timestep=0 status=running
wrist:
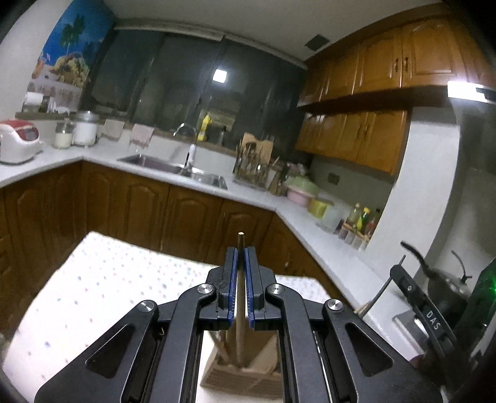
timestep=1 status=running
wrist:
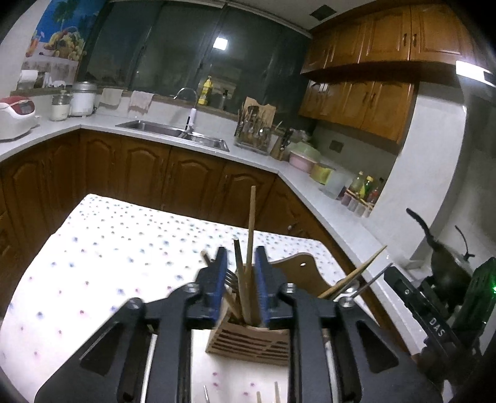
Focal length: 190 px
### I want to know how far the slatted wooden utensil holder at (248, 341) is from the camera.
7.3 in

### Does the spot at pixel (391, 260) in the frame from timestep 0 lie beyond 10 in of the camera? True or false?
True

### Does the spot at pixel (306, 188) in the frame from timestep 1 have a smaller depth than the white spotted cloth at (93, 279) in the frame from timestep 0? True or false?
False

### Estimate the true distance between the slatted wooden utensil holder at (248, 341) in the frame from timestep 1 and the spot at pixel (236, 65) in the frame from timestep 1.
76.5 in

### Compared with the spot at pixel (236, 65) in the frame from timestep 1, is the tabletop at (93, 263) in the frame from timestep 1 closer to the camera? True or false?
True

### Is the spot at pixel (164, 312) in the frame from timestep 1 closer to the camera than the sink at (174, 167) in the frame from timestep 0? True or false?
True

